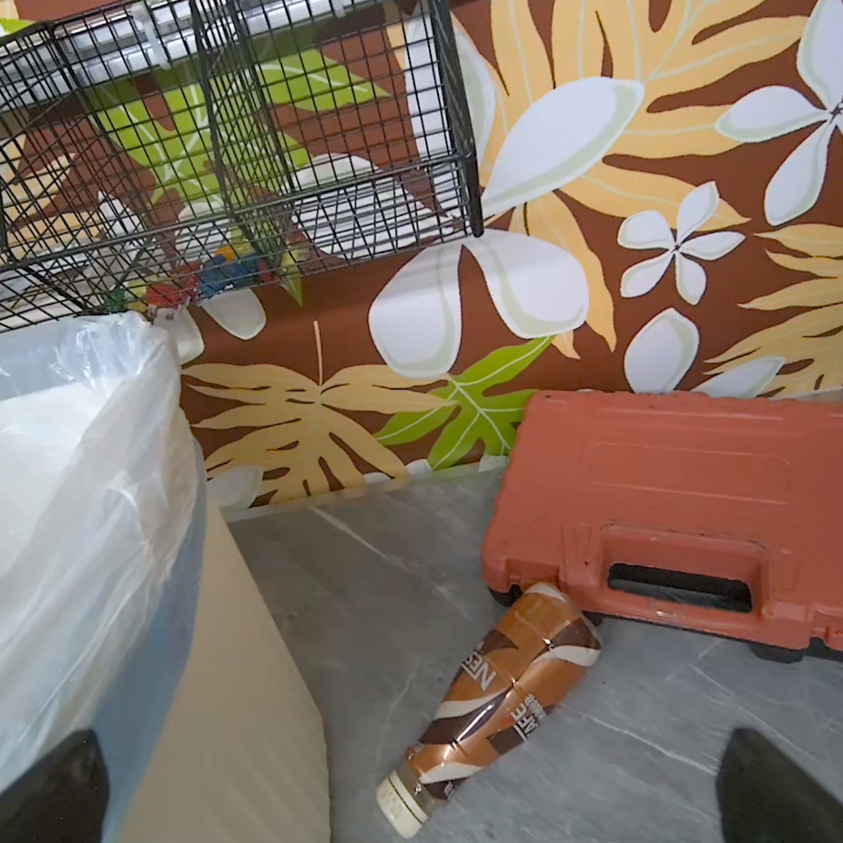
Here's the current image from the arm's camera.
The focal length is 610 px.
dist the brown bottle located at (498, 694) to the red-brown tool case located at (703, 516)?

181 mm

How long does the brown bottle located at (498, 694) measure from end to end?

166 mm

